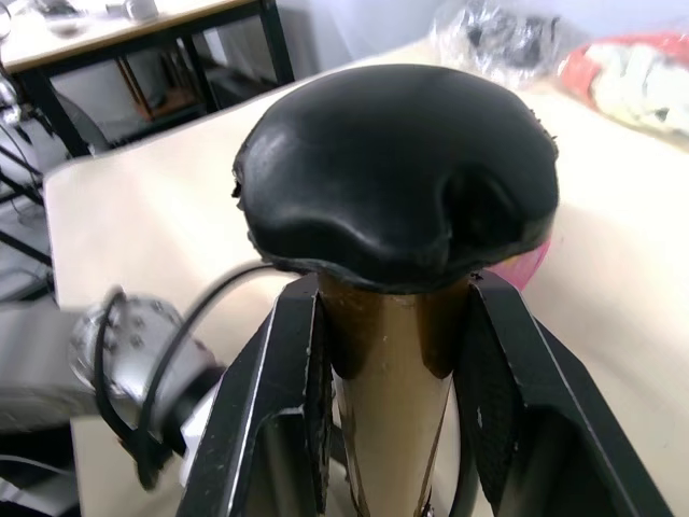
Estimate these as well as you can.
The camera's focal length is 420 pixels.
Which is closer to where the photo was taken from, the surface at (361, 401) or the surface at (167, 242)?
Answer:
The surface at (361, 401)
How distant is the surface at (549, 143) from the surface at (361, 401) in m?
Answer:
0.059m
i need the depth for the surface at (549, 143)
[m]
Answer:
0.064m
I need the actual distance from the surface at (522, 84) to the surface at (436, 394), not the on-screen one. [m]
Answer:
0.607m
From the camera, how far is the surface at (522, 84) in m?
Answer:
0.580m
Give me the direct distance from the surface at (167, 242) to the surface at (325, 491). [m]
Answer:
0.407m
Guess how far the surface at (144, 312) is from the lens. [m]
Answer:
0.231m
